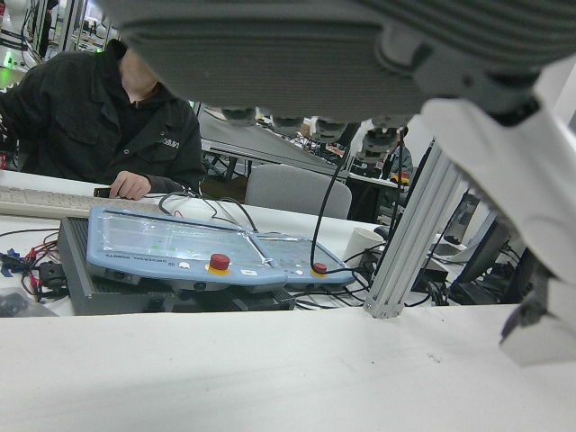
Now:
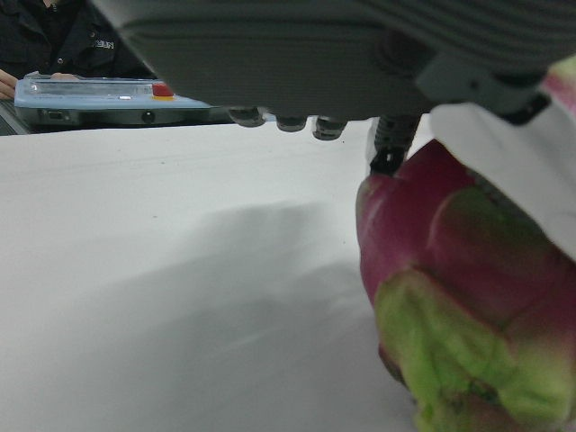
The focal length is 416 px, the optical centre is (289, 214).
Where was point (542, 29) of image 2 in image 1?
on the gripper
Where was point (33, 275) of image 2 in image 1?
out of view
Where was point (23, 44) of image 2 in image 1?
[99, 130]
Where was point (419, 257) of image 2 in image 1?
out of view
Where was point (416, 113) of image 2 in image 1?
on the gripper
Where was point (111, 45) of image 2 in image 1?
[176, 145]
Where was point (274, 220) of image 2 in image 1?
out of view
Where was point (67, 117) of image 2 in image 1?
[129, 277]
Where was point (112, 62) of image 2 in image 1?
[172, 160]
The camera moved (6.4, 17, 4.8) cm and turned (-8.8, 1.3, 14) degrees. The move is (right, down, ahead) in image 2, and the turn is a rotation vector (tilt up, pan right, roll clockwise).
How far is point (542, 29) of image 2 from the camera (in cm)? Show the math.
Same point in image 1: it moves with the camera, so can't triangulate
Estimated depth: about 6.2 cm
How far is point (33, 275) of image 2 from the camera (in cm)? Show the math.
Same point in image 1: out of view, so can't triangulate
Estimated depth: about 20.5 cm
